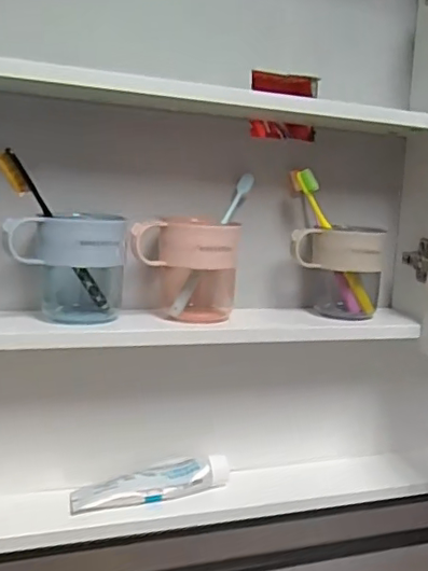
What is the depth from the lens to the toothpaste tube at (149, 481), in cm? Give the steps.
Edge pixels: (68, 505), (228, 465)
Actual span across the view ≈ 17.7 cm
Span in the image = √((228 - 68)² + (505 - 465)²) = 165 px
Focal length ≈ 600 px
Depth = focal length · actual span / span in the image = 600 · 17.7 / 165 = 64.4 cm
